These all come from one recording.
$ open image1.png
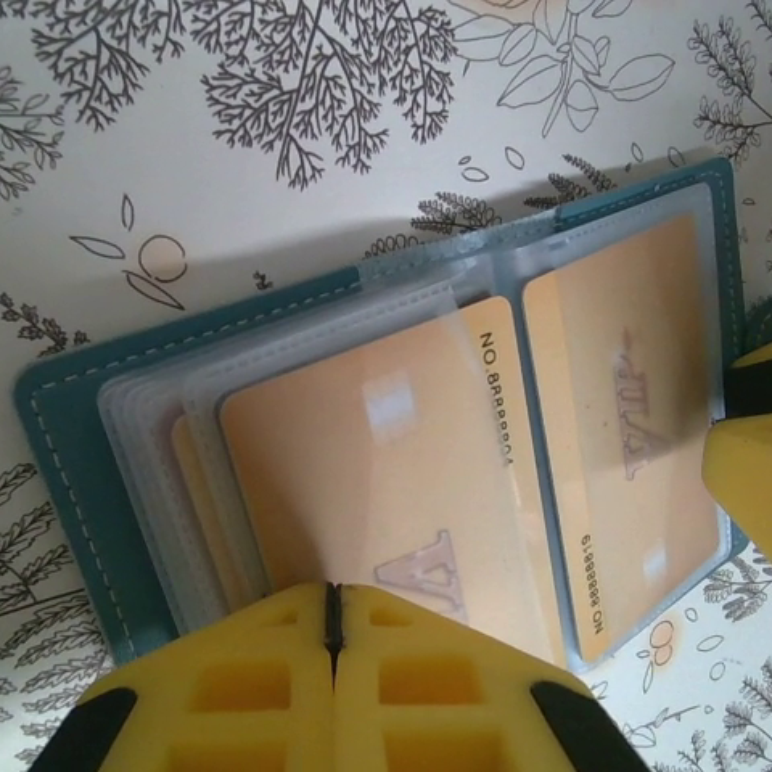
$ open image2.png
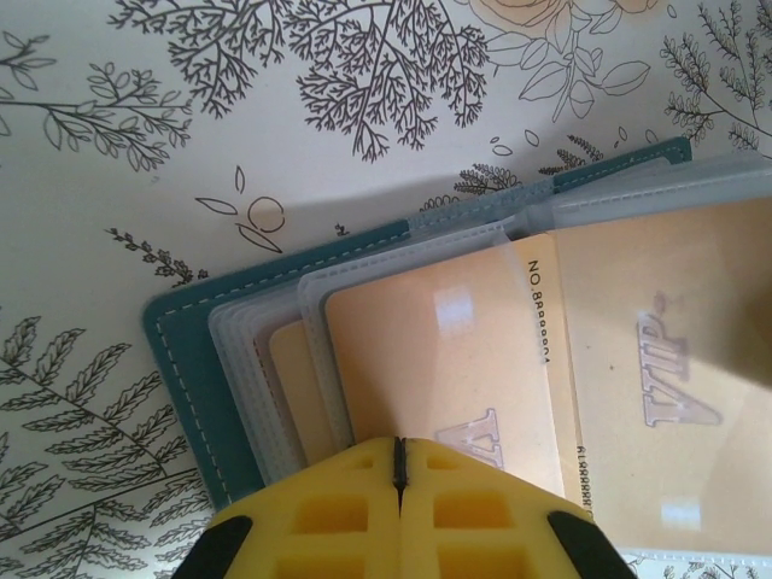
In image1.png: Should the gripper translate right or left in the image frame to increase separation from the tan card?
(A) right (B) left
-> (B)
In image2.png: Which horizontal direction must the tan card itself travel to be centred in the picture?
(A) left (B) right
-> (A)
